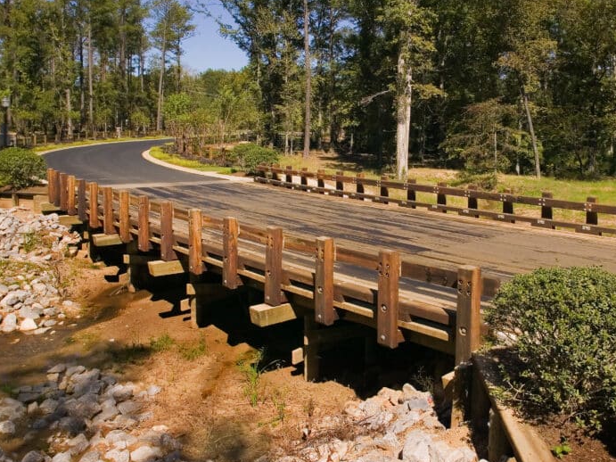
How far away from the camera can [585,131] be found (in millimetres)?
39227

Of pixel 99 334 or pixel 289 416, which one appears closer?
pixel 289 416

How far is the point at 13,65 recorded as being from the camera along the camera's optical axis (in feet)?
163

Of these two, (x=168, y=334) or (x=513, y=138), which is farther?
(x=513, y=138)

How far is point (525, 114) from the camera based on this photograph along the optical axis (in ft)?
124

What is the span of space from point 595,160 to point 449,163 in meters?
9.69

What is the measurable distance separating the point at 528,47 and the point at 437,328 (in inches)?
1245

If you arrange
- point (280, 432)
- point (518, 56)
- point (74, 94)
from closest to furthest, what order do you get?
1. point (280, 432)
2. point (518, 56)
3. point (74, 94)

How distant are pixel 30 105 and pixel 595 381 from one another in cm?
5081

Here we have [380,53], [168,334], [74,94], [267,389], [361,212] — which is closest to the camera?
[267,389]

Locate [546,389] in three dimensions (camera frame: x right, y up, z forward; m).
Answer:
(1.93, -1.28, 4.86)

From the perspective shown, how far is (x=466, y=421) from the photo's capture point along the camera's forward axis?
240 inches

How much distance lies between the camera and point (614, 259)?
10.7 metres

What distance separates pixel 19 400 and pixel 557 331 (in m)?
8.22

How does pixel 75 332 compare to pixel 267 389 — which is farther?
pixel 75 332

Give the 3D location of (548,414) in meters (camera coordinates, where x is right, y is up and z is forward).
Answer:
(1.99, -1.52, 4.96)

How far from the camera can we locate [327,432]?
24.1 ft

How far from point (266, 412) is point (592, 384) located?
16.3 ft

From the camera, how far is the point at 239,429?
8140 millimetres

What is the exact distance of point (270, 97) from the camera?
172 feet

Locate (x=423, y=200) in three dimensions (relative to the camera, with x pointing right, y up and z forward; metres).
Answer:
(5.08, 1.34, 26.66)

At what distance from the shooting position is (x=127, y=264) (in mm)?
15317

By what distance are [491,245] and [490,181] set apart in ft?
48.4
